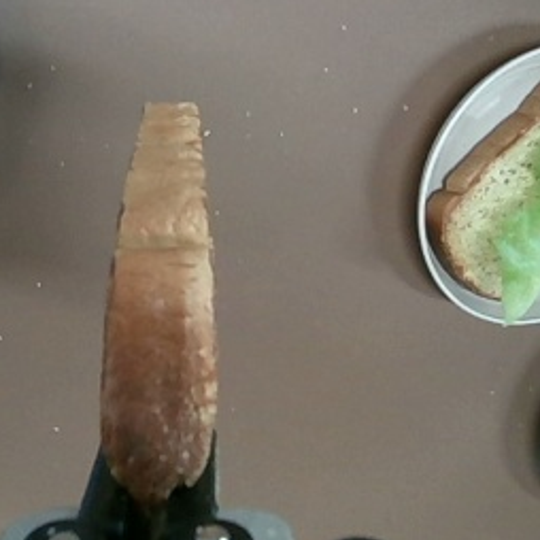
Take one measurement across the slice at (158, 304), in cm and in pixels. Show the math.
Real size ≈ 1.9 cm
Edge pixels: (107, 304), (213, 304)
Apparent size = 213 − 107 = 106 px
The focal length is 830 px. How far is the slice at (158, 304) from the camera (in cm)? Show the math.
Depth = focal length × real size / apparent size = 830 × 1.9 / 106 = 14.9 cm
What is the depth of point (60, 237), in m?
0.480
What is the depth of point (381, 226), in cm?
53.7
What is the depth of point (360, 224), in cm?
53.3
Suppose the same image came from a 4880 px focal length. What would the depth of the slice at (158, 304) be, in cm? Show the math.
Depth = focal length × real size / apparent size = 4880 × 1.9 / 106 = 87.5 cm
